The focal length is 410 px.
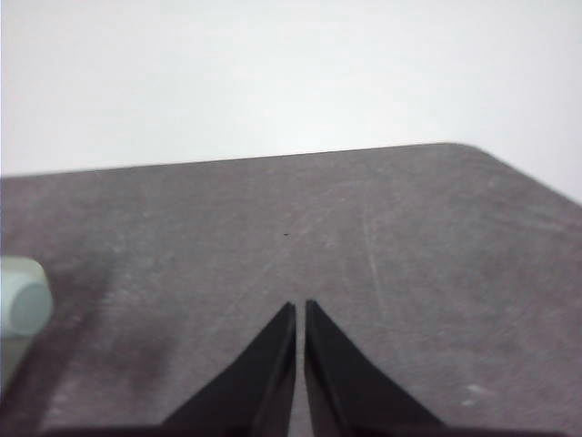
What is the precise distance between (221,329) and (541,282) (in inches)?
11.52

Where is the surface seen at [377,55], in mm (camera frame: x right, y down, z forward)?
(128, -259, 661)

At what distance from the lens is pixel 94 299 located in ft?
1.232

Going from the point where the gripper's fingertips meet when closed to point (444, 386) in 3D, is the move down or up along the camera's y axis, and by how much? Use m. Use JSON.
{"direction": "down", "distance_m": 0.085}

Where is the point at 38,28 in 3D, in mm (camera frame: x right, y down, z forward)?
(-378, -274, 595)

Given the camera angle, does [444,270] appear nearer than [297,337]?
No

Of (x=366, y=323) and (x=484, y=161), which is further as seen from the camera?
(x=484, y=161)

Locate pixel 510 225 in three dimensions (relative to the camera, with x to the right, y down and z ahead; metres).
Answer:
(0.247, 0.009, 0.481)

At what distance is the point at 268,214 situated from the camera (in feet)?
1.705

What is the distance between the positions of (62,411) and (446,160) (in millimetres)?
626

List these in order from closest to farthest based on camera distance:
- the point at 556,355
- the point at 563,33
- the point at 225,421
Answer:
the point at 225,421 < the point at 556,355 < the point at 563,33

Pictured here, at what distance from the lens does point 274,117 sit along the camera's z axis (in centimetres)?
68.8

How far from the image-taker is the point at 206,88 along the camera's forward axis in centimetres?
65.8

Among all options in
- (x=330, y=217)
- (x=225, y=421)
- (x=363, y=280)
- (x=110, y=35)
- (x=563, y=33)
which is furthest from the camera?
(x=563, y=33)

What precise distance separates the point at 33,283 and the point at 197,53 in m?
0.523

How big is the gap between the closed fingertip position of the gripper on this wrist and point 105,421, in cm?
21.1

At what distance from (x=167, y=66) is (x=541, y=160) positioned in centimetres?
67.2

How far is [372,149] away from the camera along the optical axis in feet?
2.444

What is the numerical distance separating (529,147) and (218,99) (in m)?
0.558

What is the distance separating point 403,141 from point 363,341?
49.1cm

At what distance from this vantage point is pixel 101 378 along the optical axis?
29.3 centimetres

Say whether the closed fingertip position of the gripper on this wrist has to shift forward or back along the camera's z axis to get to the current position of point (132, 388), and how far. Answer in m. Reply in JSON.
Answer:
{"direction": "forward", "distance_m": 0.162}

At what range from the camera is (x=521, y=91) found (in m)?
0.703

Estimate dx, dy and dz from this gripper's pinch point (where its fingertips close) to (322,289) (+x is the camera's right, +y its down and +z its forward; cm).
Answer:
(2.1, 3.8, 25.5)

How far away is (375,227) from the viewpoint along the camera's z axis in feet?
1.582

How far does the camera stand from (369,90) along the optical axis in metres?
0.684

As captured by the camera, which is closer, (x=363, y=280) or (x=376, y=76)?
(x=363, y=280)
